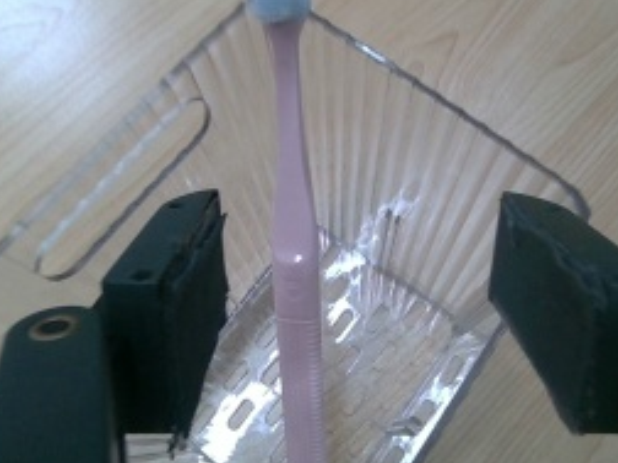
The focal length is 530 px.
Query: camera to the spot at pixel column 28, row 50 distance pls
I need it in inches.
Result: approximately 11.0 in
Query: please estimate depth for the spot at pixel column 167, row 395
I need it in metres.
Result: approximately 0.081 m
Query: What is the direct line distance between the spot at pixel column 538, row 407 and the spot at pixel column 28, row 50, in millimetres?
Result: approximately 292 mm
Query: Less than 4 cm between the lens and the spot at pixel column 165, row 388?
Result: no
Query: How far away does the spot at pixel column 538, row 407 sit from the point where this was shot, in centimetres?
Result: approximately 19.2 cm
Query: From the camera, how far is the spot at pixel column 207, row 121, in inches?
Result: approximately 5.5 in
